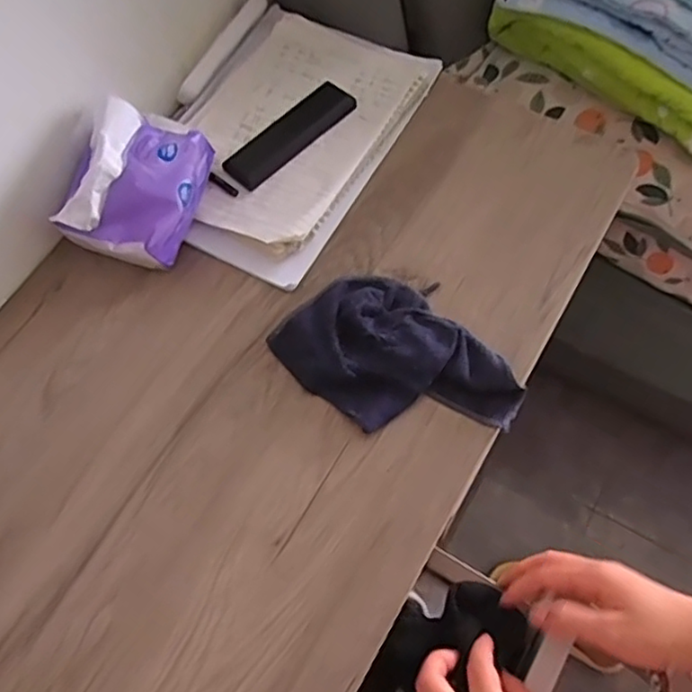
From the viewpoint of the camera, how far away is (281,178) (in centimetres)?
58.1

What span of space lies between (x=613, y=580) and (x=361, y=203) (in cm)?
36.4

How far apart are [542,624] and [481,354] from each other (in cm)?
19.7

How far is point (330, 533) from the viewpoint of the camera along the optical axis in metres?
0.47

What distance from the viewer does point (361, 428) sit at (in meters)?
0.49

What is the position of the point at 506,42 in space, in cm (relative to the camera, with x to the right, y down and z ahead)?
(16.8, -31.8, 66.6)

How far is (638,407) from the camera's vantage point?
3.394ft

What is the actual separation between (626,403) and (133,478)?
0.83m

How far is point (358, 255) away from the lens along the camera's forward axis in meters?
0.56

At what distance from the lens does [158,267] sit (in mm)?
560

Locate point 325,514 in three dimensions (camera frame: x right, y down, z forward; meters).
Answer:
(-0.015, 0.126, 0.475)

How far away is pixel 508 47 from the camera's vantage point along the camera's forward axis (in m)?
0.67

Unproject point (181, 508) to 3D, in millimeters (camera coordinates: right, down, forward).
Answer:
(-124, 123, 481)

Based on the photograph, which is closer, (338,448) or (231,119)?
(338,448)

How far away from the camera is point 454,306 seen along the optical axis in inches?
20.98

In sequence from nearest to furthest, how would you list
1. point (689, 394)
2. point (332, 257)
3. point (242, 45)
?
1. point (332, 257)
2. point (242, 45)
3. point (689, 394)

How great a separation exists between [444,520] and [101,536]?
0.844 feet

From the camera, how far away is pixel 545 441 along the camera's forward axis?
1168 mm

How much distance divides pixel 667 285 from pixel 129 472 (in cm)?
61.2

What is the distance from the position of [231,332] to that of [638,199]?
43.8cm

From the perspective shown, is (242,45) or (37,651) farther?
(242,45)

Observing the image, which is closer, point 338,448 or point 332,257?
point 338,448

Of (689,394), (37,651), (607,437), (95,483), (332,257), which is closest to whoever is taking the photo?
(37,651)
